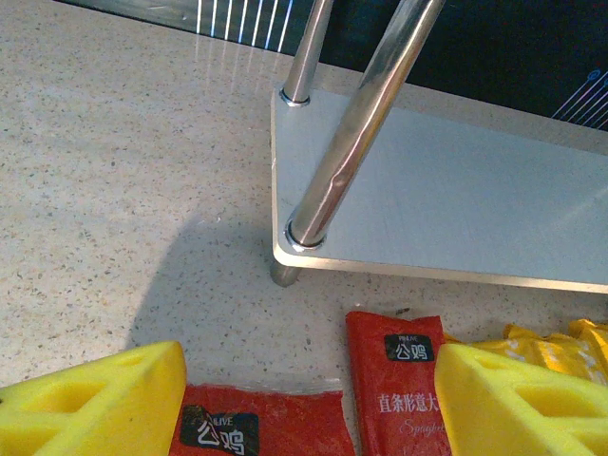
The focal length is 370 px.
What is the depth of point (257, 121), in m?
0.421
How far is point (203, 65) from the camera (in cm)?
45.1
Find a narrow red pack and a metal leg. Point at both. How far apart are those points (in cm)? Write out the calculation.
Narrow red pack: pixel (393, 351), depth ≈ 27.6 cm
Metal leg: pixel (283, 275), depth ≈ 30.4 cm
Difference in the image plane ≈ 9.9 cm
Depth difference = 30.4 - 27.6 = 2.8 cm
Straight-line distance = √(difference in the image plane² + depth difference²) = √(9.9² + 2.8²) = 10.3 cm
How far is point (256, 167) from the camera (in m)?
0.380
